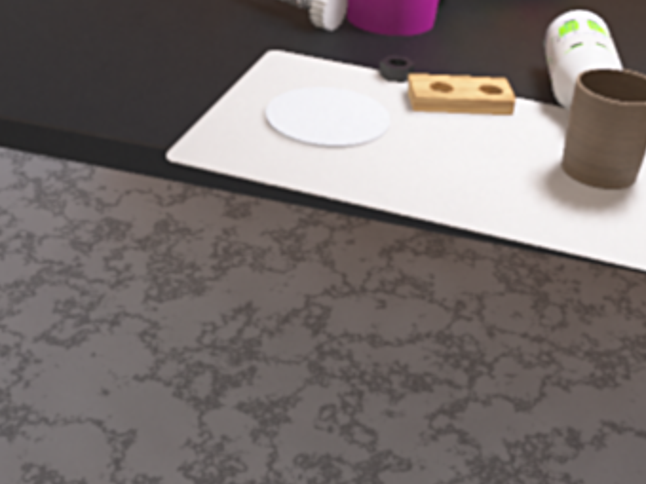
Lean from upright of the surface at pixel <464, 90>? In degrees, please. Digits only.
88
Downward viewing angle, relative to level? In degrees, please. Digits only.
34
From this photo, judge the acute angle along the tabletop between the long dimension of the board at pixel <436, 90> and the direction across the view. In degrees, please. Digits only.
3
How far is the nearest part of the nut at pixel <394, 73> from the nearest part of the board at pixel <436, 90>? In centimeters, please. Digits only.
1.1
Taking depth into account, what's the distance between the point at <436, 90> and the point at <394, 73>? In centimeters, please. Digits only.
4.1
